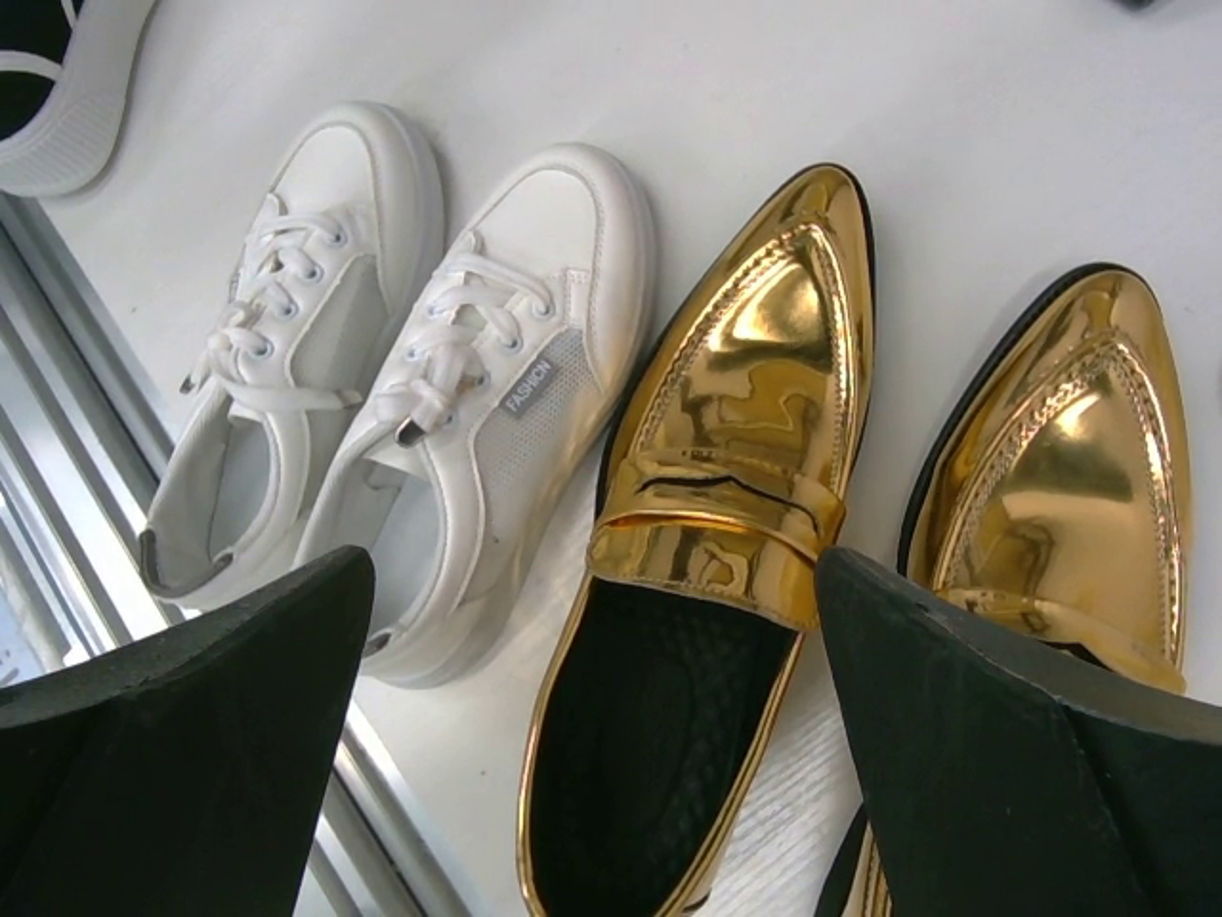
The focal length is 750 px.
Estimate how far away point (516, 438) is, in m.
0.28
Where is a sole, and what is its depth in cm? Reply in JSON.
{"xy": [58, 153], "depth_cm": 38.9}
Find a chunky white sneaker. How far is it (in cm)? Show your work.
Position in the image: (340, 253)
Edge pixels: (172, 599), (403, 121)
Size in the image = √((403 - 172)² + (599 - 121)²) = 531 px
Real size ≈ 22.6 cm
Distance from the camera = focal length · real size / size in the image = 750 · 22.6 / 531 = 31.9 cm
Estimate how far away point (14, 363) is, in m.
0.41
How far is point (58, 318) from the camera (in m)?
0.41
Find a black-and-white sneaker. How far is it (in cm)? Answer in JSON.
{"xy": [65, 48], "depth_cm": 37.9}
